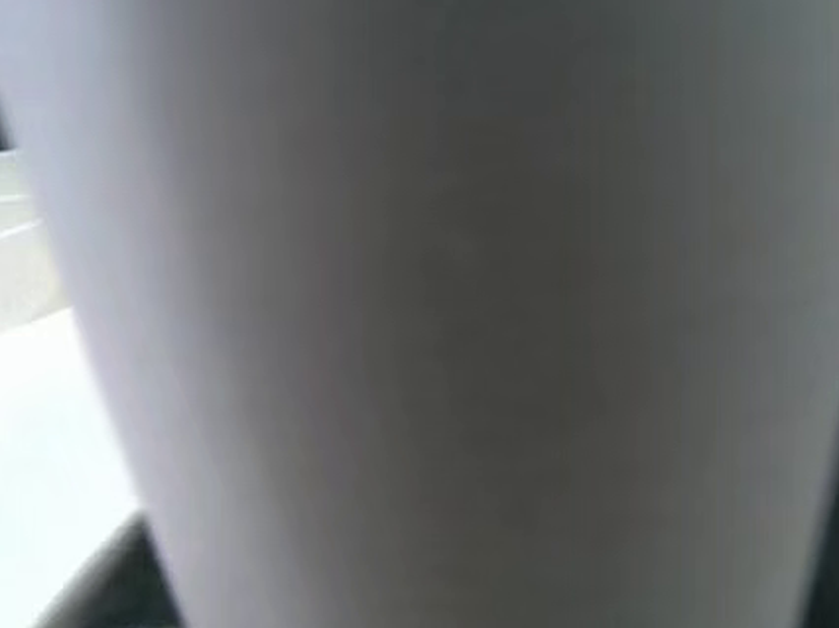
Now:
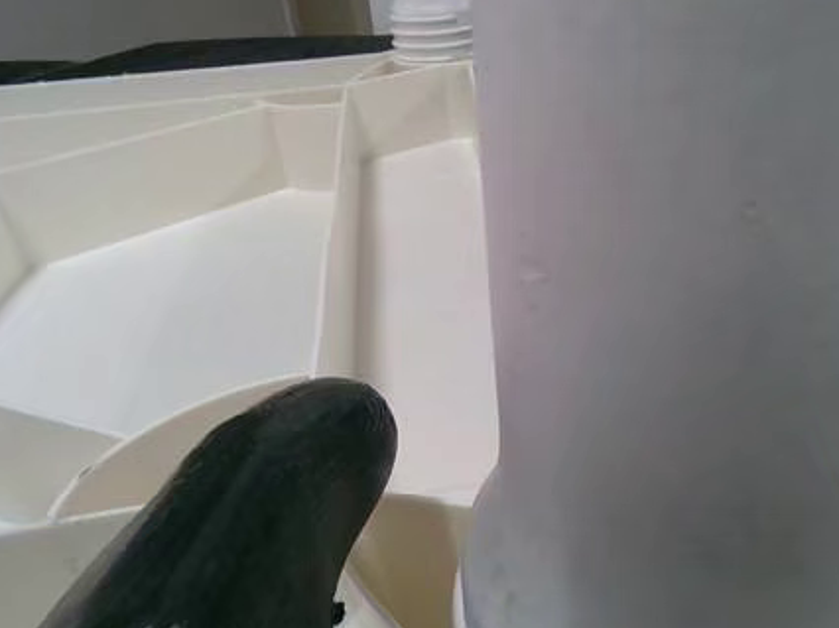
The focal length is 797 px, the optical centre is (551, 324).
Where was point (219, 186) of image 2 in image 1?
[51, 286]
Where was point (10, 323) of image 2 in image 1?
out of view
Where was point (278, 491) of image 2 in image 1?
on the gripper
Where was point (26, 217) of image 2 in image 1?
out of view
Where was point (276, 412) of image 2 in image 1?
on the gripper
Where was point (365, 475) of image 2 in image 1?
on the gripper
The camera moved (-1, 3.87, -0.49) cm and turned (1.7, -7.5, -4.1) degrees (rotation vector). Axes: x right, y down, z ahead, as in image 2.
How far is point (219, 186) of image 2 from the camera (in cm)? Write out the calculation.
Match in image 1: (51, 286)
Lens distortion: small
Without the rotation = (51, 286) rotated by (-1.7, 7.5, 4.1) degrees = (189, 282)
Disparity in y = 282 - 186 = 96 px
Pixels from centre = 282 - 324 = -42 px
Depth = (focal length × move down - pixels from centre × move ahead) / disparity = (797 × 3.87 - (-42) × (-0.49)) / 96 = (3084.39 - 20.58) / 96 = 3063.81 / 96 = 31.9 cm
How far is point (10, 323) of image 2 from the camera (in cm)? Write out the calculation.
Match in image 1: out of view, so can't triangulate
Estimated depth ≈ 25.8 cm
